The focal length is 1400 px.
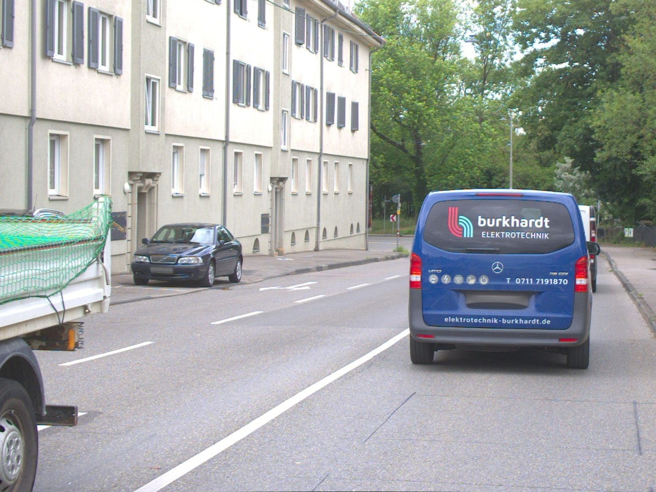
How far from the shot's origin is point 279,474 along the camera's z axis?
8433 mm

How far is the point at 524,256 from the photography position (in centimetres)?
1347

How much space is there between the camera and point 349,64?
212 feet

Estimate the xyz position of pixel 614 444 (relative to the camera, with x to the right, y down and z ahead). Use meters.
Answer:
(1.98, 1.36, 9.71)

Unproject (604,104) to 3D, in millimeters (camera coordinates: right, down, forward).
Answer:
(15036, -7637, 76322)

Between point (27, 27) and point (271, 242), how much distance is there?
22890mm

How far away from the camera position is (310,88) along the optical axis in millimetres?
56449

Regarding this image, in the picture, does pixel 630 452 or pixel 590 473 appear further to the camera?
pixel 630 452

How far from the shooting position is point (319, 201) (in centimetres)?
5871

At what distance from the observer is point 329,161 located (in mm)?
60469

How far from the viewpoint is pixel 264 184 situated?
49.8m

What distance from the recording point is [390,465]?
8713mm

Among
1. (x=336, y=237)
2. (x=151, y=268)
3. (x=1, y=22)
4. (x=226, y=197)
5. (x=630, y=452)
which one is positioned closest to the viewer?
(x=630, y=452)

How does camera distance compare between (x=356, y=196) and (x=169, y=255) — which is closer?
(x=169, y=255)

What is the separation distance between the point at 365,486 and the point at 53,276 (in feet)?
7.50

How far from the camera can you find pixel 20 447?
6.71 metres

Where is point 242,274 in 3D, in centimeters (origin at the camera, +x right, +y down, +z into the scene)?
(-205, 68, 3361)

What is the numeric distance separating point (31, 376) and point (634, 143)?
5690cm

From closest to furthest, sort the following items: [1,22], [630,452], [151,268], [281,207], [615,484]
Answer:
[615,484]
[630,452]
[1,22]
[151,268]
[281,207]

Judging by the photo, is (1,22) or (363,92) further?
(363,92)

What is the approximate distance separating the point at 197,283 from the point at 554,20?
48.9 m

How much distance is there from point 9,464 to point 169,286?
23669mm

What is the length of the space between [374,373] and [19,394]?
24.5 feet
